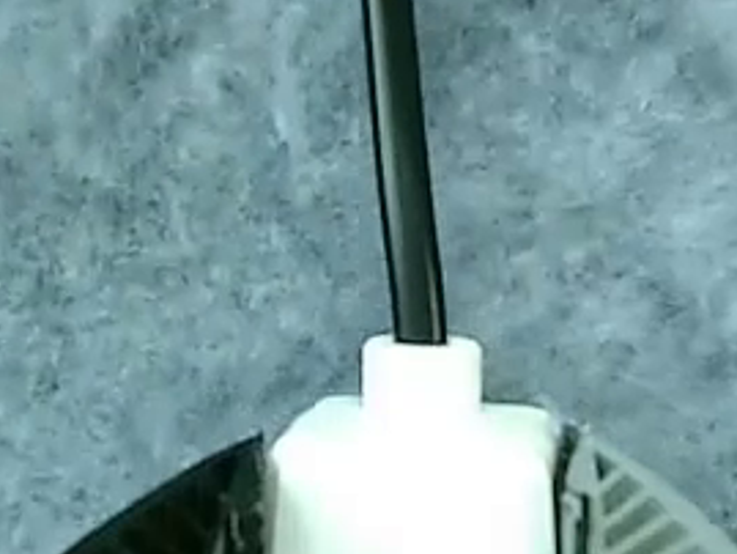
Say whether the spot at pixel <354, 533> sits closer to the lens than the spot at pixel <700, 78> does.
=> yes
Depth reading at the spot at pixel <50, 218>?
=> ~14.0 centimetres
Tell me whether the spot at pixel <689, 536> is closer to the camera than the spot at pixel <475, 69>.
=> yes
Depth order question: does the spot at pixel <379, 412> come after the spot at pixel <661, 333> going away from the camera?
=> no
